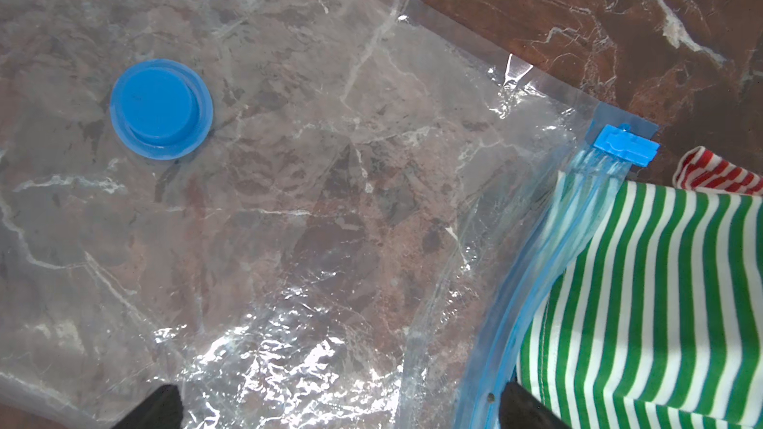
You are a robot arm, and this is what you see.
(1) Ignoring left-right and up-down, how far ahead of the fingers along the gripper's pointing direction is the green-striped garment located at <662, 359>?
[A] 21.5 cm
[B] 42.4 cm
[C] 5.5 cm
[D] 10.9 cm
Solution: [C] 5.5 cm
(2) What advance is still needed to bring the fingertips level with the round blue valve cap located at <161, 108>?
[A] 18.9 cm
[B] 11.6 cm
[C] 7.1 cm
[D] 30.8 cm
Solution: [B] 11.6 cm
(3) Is the separation between the blue slider clip located at <617, 140> and the tool tip below 9 cm?
[A] Yes
[B] No
Solution: [B] No
(4) You're looking through the wrist camera. How would you move to aim straight at the round blue valve cap located at <161, 108>?
[A] 9.3 cm to the right, 5.8 cm down
[B] 9.3 cm to the left, 5.8 cm up
[C] 9.3 cm to the right, 5.8 cm up
[D] 9.3 cm to the left, 5.8 cm down
Solution: [B] 9.3 cm to the left, 5.8 cm up
(5) What's the horizontal offset of the green-striped garment located at <662, 359> from the tool tip in this view?
[A] 16.8 cm to the right
[B] 16.8 cm to the left
Solution: [A] 16.8 cm to the right
